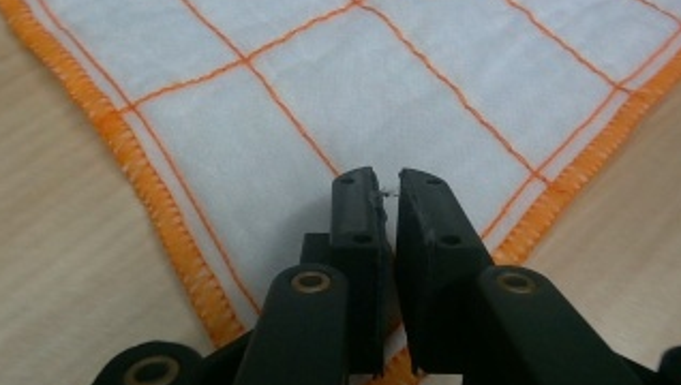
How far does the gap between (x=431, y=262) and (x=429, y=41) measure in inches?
3.89

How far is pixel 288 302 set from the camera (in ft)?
0.213

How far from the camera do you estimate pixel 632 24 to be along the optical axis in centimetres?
16.6

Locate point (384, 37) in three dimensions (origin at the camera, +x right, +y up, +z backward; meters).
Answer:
(0.014, 0.050, -0.151)

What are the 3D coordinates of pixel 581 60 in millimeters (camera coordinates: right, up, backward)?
(80, 44, -154)

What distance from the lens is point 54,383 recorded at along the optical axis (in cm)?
9.3

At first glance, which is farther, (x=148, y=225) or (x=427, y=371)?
(x=148, y=225)

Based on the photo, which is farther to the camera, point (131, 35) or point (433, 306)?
point (131, 35)

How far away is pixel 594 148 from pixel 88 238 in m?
0.139

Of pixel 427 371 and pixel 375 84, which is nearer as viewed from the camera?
pixel 427 371

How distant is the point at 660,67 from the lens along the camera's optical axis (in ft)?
0.514

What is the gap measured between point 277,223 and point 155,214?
1.17 inches

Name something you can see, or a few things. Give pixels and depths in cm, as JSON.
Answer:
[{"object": "cloth", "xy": [339, 56], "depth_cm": 14.5}]

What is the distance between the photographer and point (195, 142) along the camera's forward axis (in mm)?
124

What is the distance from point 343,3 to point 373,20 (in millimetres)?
12

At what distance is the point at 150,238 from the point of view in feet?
0.362

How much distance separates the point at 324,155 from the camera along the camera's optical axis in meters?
0.126

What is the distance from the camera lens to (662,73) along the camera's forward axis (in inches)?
6.11
